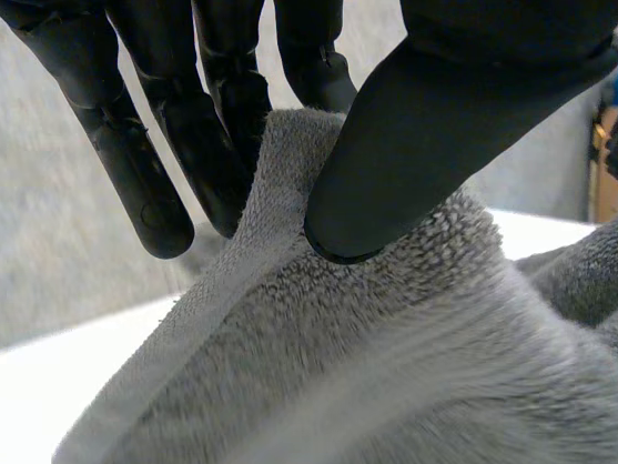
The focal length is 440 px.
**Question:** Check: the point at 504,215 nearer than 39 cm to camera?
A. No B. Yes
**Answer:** A.

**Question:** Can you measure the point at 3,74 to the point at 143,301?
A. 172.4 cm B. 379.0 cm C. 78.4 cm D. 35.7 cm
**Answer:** D.

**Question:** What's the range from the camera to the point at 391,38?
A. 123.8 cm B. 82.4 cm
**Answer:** B.

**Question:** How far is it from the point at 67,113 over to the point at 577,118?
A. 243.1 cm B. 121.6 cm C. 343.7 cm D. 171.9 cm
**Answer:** B.

